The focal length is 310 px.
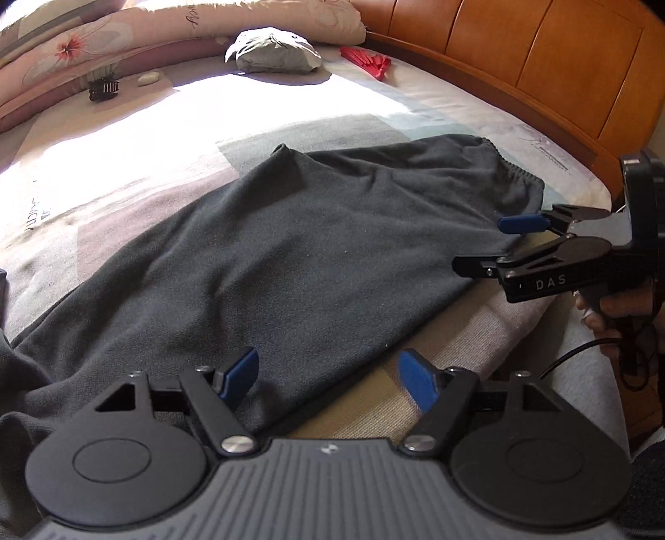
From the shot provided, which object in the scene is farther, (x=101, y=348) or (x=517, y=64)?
(x=517, y=64)

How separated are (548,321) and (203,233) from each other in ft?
1.084

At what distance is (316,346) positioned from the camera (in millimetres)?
177

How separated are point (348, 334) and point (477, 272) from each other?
0.363 feet

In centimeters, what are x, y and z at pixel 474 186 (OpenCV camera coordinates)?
(16.6, -10.8, 31.5)

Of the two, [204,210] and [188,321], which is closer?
[188,321]

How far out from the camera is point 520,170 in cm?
33.3

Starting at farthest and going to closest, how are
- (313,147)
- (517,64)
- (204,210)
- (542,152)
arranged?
1. (517,64)
2. (542,152)
3. (313,147)
4. (204,210)

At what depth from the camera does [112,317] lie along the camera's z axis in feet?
0.535

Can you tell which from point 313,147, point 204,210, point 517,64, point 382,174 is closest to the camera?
point 204,210

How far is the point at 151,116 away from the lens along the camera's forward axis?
1.223 ft

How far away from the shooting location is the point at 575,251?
0.527 feet

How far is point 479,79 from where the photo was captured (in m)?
0.648

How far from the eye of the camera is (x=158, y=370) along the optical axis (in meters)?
0.148

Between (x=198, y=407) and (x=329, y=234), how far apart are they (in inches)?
7.08

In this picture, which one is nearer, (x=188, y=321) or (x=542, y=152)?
(x=188, y=321)

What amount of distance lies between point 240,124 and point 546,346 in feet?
1.445

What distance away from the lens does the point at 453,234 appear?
10.20 inches

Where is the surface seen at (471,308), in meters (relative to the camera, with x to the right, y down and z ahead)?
(0.109, 0.021, 0.219)

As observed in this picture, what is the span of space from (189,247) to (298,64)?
0.523 metres

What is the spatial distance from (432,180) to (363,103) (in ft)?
0.816

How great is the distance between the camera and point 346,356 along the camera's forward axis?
0.573 feet

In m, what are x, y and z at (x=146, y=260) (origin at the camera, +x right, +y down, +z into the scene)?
(-0.129, -0.014, 0.191)
